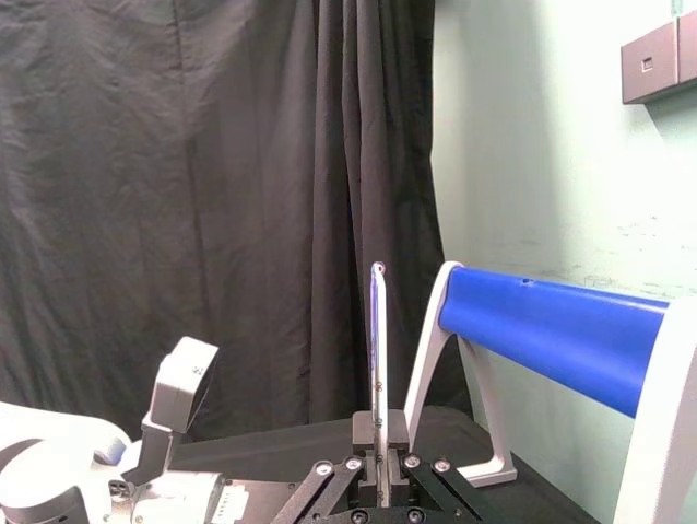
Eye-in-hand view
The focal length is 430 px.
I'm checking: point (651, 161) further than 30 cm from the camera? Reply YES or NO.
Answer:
YES
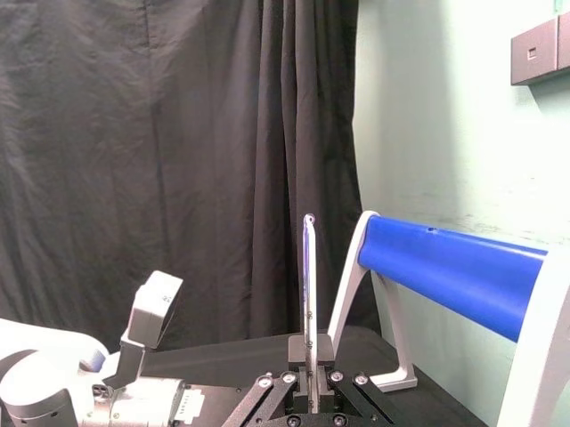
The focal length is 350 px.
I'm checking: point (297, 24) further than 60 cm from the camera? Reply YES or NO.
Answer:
YES
